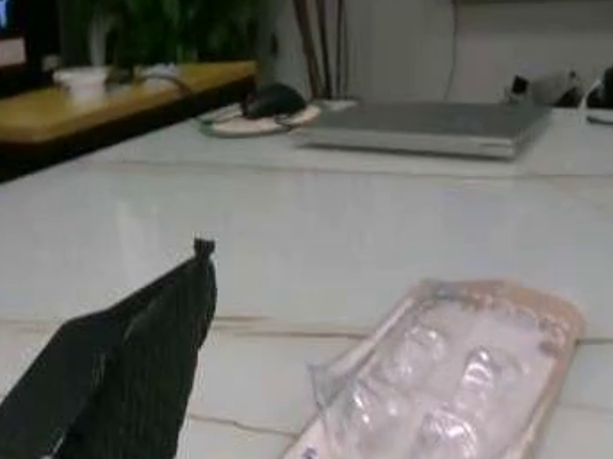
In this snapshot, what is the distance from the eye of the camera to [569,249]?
1.430 ft

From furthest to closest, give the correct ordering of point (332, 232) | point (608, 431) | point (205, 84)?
point (205, 84), point (332, 232), point (608, 431)

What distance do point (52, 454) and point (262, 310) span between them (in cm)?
35.4

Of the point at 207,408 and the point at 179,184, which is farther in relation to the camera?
the point at 179,184

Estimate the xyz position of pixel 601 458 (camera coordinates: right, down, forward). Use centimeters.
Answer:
(13.8, 8.1, 25.0)

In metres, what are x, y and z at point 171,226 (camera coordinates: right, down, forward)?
(-0.131, -0.001, 0.610)

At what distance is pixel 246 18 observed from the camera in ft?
9.98

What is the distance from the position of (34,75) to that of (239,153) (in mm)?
1349

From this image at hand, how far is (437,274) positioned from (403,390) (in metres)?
0.14

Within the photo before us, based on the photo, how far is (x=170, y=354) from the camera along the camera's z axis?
4.23 inches

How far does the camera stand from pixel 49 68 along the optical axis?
1970 millimetres

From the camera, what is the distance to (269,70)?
10.502 feet

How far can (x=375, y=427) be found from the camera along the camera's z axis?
285 mm

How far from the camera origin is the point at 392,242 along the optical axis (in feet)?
1.63

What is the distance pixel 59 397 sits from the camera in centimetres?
8.6

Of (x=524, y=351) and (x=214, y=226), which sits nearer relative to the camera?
(x=524, y=351)

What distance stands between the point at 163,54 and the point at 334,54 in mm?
789

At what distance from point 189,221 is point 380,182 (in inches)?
7.98

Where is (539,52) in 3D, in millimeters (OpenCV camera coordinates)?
(1008, -578, 2404)

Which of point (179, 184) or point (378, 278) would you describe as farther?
point (179, 184)

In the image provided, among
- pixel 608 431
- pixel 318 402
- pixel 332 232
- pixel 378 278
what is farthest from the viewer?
pixel 332 232

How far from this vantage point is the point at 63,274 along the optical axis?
21.50 inches

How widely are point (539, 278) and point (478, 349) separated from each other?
107 millimetres
